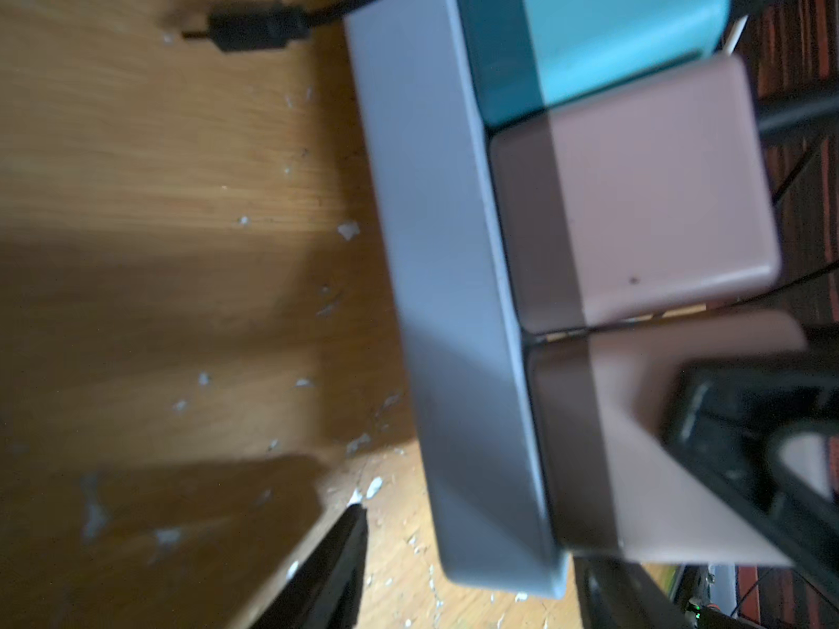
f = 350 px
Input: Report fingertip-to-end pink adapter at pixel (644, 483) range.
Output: 5.0 centimeters
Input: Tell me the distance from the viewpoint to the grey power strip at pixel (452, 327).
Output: 7.5 centimeters
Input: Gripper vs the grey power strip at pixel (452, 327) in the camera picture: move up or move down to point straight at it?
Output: up
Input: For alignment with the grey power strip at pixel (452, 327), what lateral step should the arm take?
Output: left by 0.2 centimeters
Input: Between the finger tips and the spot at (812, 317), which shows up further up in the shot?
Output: the spot at (812, 317)
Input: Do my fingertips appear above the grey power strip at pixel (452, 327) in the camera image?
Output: no
